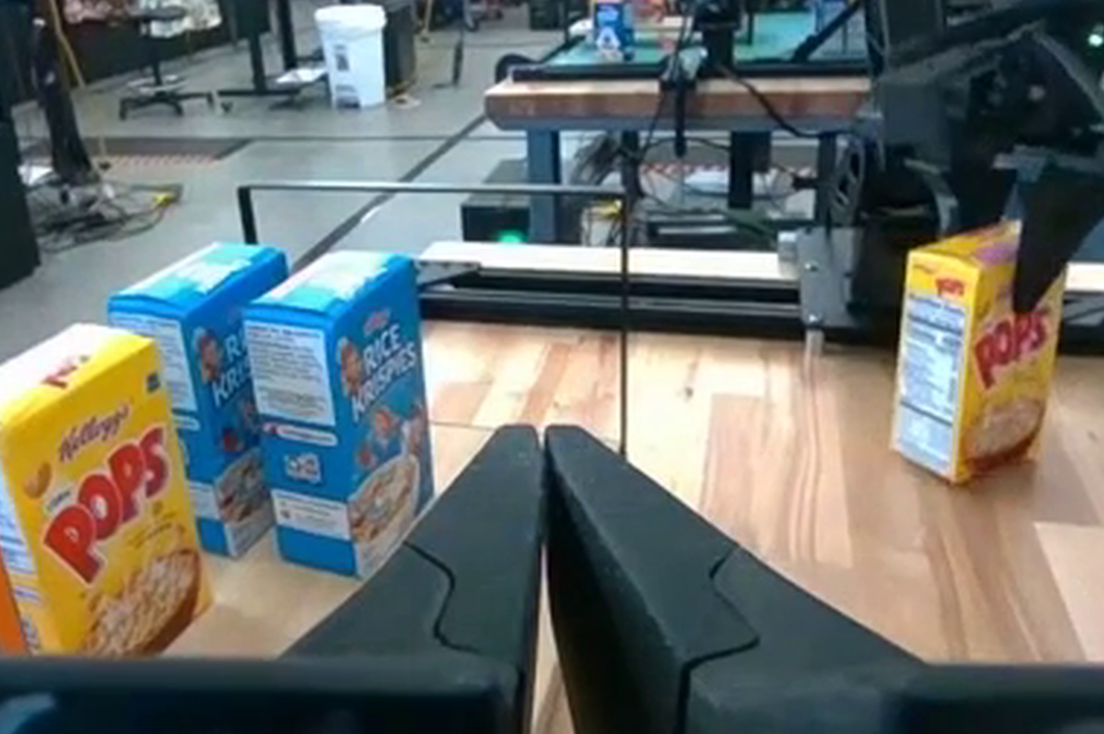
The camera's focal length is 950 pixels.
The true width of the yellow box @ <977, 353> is 0.090 m.
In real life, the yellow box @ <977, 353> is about 0.139 m long.
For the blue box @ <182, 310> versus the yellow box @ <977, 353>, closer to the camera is the blue box.
